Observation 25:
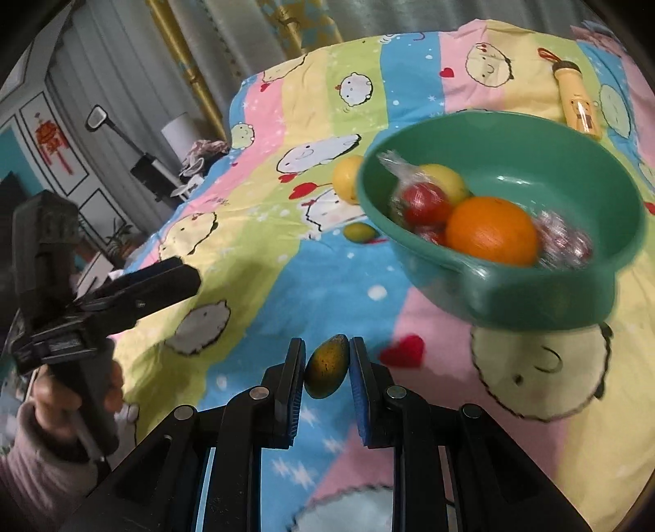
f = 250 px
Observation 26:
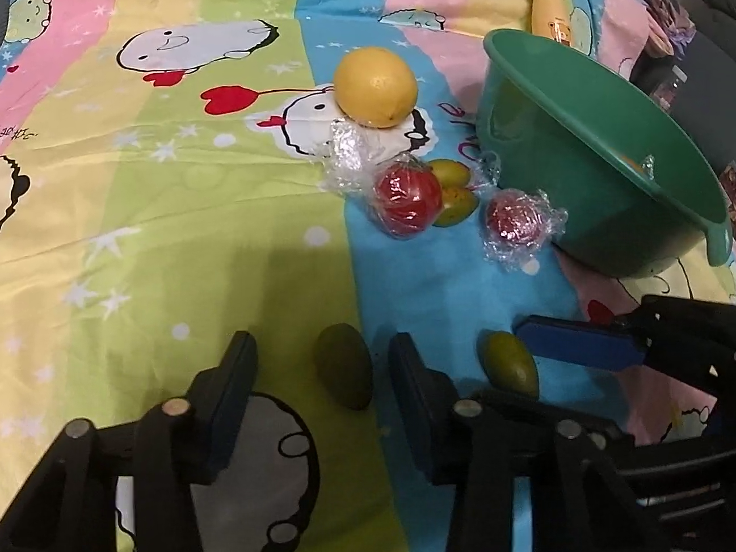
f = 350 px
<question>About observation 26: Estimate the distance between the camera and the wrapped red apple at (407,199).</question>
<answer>Roughly 5.6 inches</answer>
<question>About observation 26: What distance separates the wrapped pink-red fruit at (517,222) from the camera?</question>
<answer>Roughly 5.9 inches</answer>
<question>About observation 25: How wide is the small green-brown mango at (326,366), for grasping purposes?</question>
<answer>Roughly 0.7 inches</answer>
